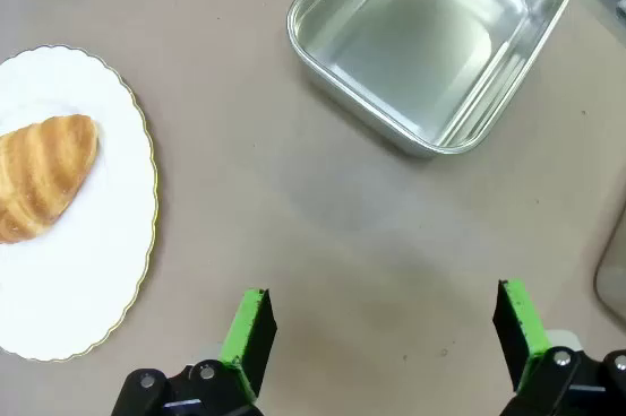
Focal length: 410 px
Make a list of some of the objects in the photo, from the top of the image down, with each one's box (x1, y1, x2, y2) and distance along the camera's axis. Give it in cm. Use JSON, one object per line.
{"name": "white plate", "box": [0, 46, 157, 361], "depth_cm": 21.1}
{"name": "croissant", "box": [0, 114, 98, 243], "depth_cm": 19.2}

